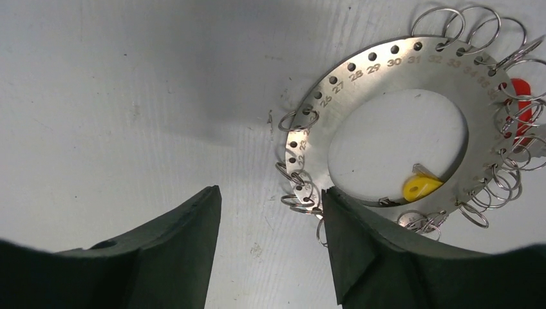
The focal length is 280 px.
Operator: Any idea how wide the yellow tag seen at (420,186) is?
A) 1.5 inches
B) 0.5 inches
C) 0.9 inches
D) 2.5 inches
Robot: C) 0.9 inches
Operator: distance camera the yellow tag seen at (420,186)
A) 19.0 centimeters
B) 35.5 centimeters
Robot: A) 19.0 centimeters
